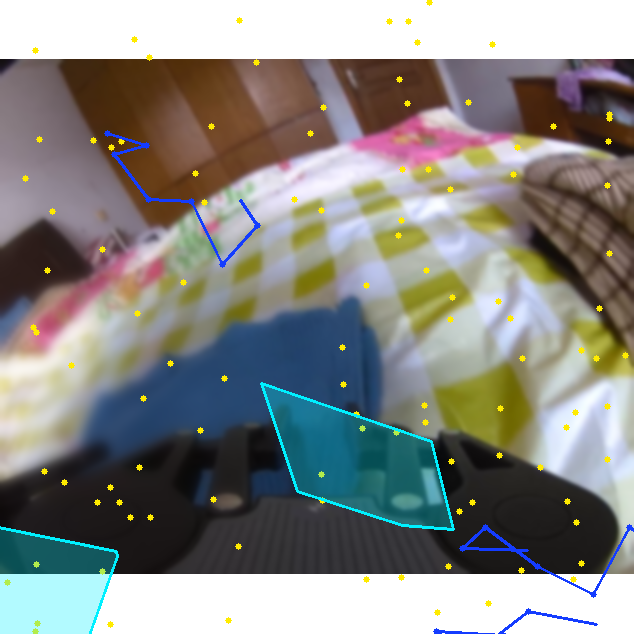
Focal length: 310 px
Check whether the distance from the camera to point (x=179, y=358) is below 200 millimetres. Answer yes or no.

no

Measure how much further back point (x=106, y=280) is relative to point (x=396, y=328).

approximately 895 millimetres

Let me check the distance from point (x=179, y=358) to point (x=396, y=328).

approximately 262 millimetres

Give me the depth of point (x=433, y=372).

approximately 193 millimetres

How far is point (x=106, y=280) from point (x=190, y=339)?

approximately 1079 millimetres

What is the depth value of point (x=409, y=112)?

approximately 2252 millimetres

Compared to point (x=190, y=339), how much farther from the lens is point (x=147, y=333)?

approximately 73 millimetres

